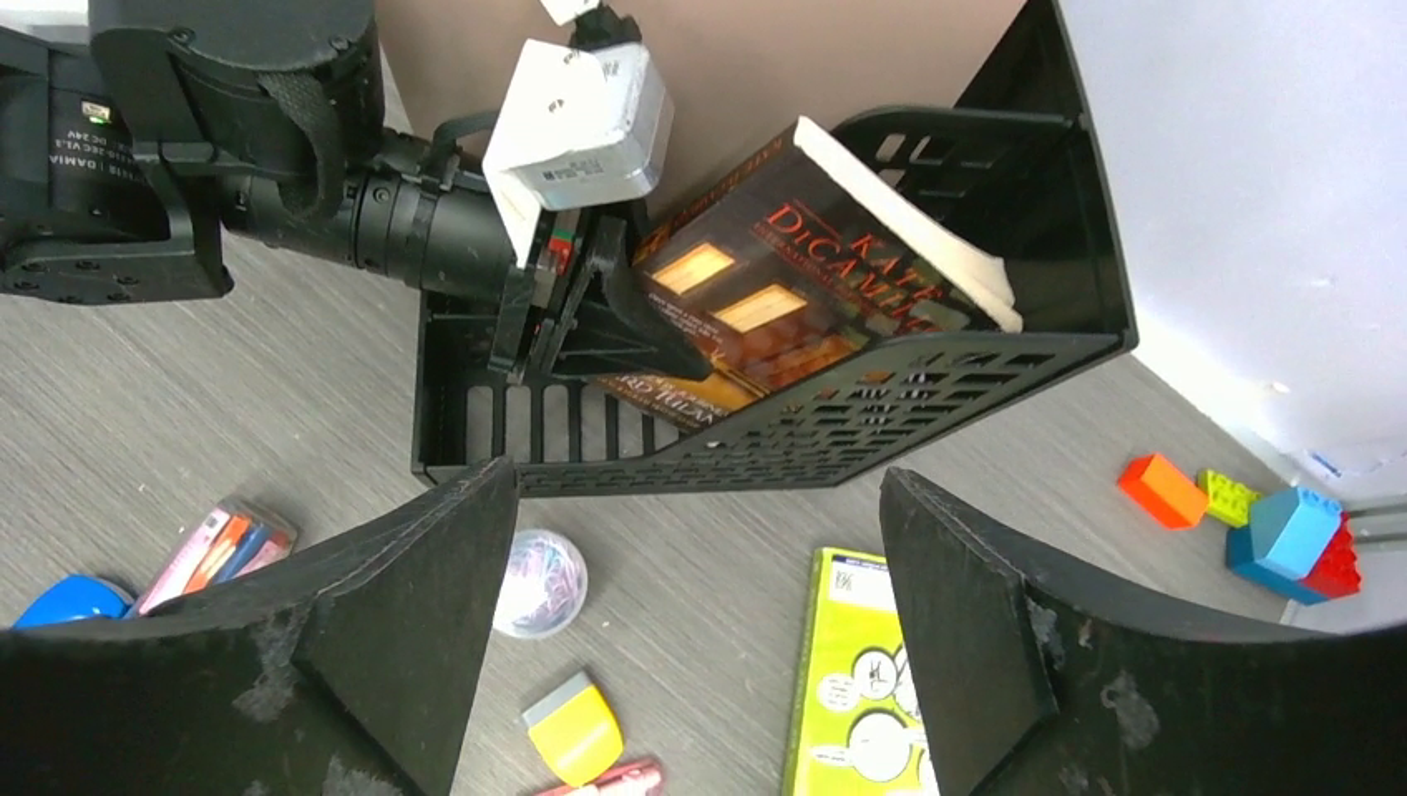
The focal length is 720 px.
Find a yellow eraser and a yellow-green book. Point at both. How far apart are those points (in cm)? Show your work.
Yellow eraser: pixel (573, 730), depth ≈ 39.7 cm
Yellow-green book: pixel (856, 755), depth ≈ 41.7 cm
Offset in the image plane ≈ 16.4 cm
Depth offset = 41.7 - 39.7 = 2.0 cm
Total distance = √(offset in the image plane² + depth offset²) = √(16.4² + 2.0²) = 16.5 cm
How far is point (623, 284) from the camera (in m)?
0.272
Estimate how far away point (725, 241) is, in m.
0.273
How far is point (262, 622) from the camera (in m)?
0.068
